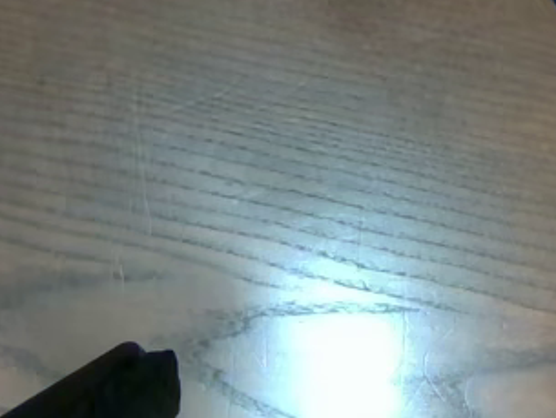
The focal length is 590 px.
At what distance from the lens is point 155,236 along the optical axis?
0.247 meters

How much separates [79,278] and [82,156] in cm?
5.2

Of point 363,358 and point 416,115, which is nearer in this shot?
point 416,115

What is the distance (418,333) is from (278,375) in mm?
63

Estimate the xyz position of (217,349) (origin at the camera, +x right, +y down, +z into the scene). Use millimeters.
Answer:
(-24, 59, 263)

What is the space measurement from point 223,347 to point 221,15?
13.6cm

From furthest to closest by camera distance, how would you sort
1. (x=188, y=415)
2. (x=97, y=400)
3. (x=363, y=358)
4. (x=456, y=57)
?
(x=188, y=415), (x=363, y=358), (x=456, y=57), (x=97, y=400)

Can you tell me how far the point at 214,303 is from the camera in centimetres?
25.5

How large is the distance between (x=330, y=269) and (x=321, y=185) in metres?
0.036

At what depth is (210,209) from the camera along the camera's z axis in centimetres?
24.0

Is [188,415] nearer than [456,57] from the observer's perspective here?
No

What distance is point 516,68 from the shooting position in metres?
0.205

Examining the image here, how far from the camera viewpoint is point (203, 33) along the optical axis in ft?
0.707

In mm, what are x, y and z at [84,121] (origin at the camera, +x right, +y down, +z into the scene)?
(-69, -33, 233)

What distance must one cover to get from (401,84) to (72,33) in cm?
11.8

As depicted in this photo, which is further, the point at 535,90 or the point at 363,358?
the point at 363,358

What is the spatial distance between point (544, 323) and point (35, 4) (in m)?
0.232

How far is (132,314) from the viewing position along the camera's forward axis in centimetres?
26.1

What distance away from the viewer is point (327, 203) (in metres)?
0.233

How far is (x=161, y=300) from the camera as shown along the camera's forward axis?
0.844ft

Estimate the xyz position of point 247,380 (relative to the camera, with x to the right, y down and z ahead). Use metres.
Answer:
(-0.012, 0.074, 0.268)

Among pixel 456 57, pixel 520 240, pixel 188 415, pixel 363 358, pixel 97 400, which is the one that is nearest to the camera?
pixel 97 400

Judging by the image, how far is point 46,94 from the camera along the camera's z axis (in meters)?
0.231
